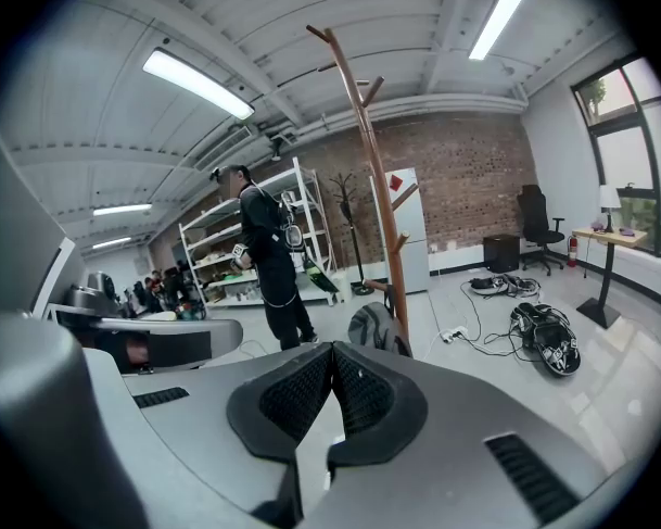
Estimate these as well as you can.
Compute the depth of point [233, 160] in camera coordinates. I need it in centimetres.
It's roughly 212.1 cm from the lens.

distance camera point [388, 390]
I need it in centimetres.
7.6 cm from the camera.

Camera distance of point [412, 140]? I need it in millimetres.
1842 mm.

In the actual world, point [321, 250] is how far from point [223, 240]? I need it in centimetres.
It comes to 213.2 cm.

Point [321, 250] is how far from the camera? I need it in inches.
Approximately 100.8 in.

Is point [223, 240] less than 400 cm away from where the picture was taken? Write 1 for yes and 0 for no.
1

